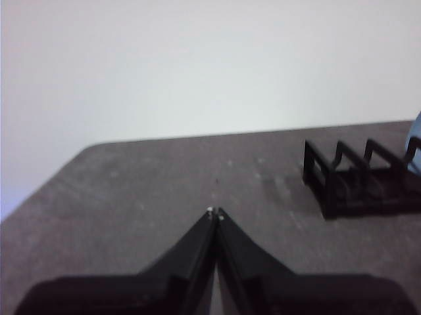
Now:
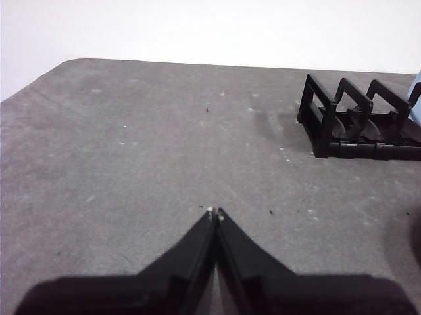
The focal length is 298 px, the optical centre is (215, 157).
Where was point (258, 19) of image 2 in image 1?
[255, 91]
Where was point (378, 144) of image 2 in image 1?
[383, 201]
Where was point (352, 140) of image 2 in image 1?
[358, 200]
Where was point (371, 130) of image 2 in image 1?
[374, 187]
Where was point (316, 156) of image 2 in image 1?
[326, 218]
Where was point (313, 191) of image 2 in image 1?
[326, 257]
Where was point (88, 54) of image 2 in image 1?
[105, 139]
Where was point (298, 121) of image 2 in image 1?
[305, 183]
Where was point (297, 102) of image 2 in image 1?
[301, 164]
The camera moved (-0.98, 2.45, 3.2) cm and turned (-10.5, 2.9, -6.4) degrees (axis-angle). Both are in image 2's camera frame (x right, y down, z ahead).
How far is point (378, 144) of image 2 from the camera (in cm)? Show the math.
Match in image 1: (383, 201)
Lens distortion: small
With the camera's turn undone = (383, 201) rotated by (10.5, -2.9, 6.4) degrees = (359, 163)
Shift in x = 359 - 378 = -19 px
Pixels from centre = 359 - 215 = 144 px
Depth = (focal length × move right - pixels from centre × move ahead) / shift = (298 × (-0.98) - 144 × 3.2) / (-19) = (-292.04 - 460.8) / (-19) = -752.84 / (-19) = 39.6 cm
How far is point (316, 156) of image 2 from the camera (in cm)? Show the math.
Match in image 1: (326, 218)
Lens distortion: small
With the camera's turn undone = (326, 218) rotated by (10.5, -2.9, 6.4) degrees = (303, 173)
Shift in y = 173 - 156 = 17 px
Pixels from centre = 173 - 157 = 16 px
Depth = (focal length × move down - pixels from centre × move ahead) / shift = (298 × 2.45 - 16 × 3.2) / 17 = (730.1 - 51.2) / 17 = 678.9 / 17 = 39.9 cm
